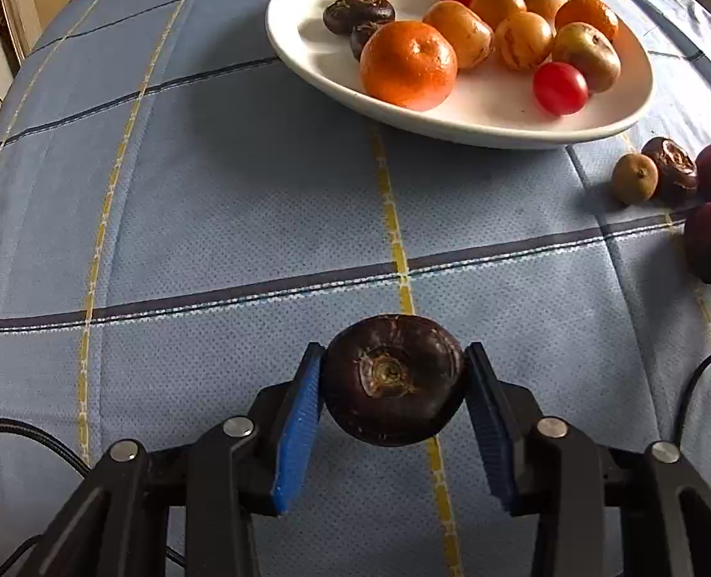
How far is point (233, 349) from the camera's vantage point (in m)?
0.16

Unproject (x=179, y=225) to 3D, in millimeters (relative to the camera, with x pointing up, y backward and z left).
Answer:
(30, -180, 89)

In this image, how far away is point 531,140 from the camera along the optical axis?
0.474 feet

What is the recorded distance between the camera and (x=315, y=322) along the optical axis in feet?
0.52

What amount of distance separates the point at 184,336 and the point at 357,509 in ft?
0.33

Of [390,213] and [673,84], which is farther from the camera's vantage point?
[673,84]

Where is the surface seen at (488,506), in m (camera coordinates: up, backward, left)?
(-0.084, -0.126, -0.048)

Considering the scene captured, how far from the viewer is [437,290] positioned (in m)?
0.16

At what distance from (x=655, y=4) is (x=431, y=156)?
1.389ft

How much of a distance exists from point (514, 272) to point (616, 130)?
0.286 feet

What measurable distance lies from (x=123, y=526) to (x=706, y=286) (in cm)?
25.3

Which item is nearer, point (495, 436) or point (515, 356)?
point (495, 436)

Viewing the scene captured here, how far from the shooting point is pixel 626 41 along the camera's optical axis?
184 mm

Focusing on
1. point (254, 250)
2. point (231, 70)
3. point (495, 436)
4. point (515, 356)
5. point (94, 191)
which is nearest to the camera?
point (495, 436)

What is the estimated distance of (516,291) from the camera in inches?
6.22

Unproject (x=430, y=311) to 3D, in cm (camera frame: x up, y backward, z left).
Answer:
(-0.9, -15.7, -3.0)

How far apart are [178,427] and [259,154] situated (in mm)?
139

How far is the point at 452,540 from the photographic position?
12.3 cm

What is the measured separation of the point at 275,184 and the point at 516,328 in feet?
0.43

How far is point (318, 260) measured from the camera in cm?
16.9

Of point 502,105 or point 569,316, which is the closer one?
point 569,316

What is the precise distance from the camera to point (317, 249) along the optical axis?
171 mm

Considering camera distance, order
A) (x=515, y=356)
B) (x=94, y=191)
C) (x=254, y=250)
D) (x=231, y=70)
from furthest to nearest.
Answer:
(x=231, y=70), (x=94, y=191), (x=254, y=250), (x=515, y=356)
